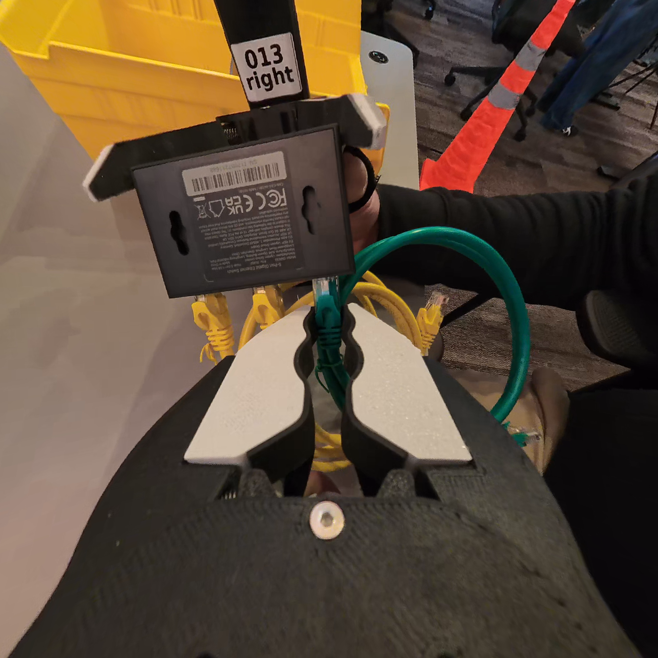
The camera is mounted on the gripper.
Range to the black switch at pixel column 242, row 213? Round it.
4 inches.
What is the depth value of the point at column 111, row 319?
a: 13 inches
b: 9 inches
b
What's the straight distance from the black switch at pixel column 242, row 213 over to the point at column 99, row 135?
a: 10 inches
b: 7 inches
a
